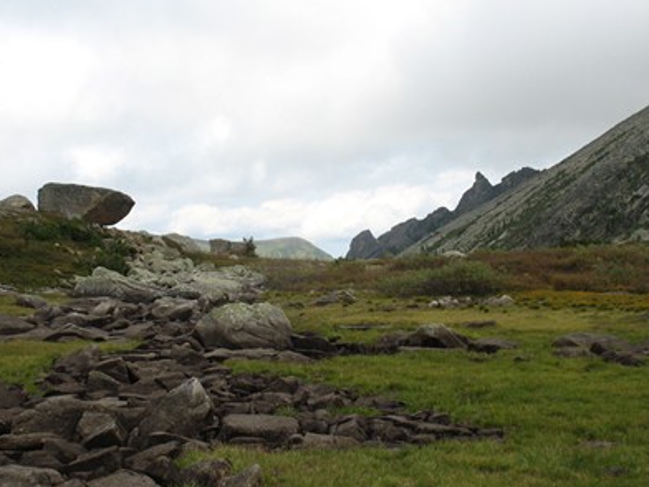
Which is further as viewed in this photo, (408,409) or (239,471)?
(408,409)

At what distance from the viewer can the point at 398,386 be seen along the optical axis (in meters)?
20.9

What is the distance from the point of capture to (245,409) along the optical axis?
58.3 ft

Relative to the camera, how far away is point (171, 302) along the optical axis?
3926cm

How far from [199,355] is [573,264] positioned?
45709 mm

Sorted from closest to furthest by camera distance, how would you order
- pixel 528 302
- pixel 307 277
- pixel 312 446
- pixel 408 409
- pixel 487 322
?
pixel 312 446 < pixel 408 409 < pixel 487 322 < pixel 528 302 < pixel 307 277

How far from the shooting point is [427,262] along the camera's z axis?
6907cm

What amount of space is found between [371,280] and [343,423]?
47.4 meters

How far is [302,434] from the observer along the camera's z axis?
16089mm

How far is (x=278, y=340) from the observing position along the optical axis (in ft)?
91.5

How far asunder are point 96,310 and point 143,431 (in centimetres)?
2356

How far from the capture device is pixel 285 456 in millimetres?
14104

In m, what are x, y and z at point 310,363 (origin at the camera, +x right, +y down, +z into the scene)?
(-0.50, 4.19, 24.69)

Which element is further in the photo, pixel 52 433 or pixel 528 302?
pixel 528 302

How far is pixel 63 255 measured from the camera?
59090 millimetres

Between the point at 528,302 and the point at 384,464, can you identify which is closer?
the point at 384,464

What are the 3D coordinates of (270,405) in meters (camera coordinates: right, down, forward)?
(-1.41, 4.21, 18.42)

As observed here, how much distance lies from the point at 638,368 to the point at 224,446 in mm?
14704

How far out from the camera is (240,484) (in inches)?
465

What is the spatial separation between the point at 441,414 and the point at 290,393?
435 centimetres

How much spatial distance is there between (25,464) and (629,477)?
11124 millimetres

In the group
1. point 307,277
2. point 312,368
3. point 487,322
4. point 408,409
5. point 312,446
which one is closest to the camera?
point 312,446

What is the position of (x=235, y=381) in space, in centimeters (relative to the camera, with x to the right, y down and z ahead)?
(-260, 406, 2067)
